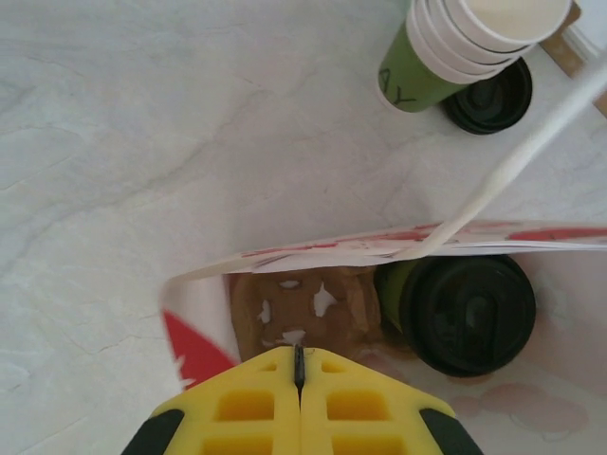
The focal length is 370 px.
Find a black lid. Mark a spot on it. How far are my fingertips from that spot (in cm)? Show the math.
Where the fingertips would meet: pixel (301, 369), depth ~ 9.3 cm
Black lid: pixel (489, 104), depth ~ 38.8 cm
Forward = object depth - fingertip depth = 38.8 - 9.3 = 29.5 cm
Right of the fingertips ~ 20.0 cm
Down from the fingertips ~ -16.5 cm
Total distance = sqrt(forward**2 + right**2 + down**2) = sqrt(29.5**2 + 20.0**2 + (-16.5)**2) = 39.3 cm
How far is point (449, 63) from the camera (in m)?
0.27
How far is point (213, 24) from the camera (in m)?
0.36
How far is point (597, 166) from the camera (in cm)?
42.7
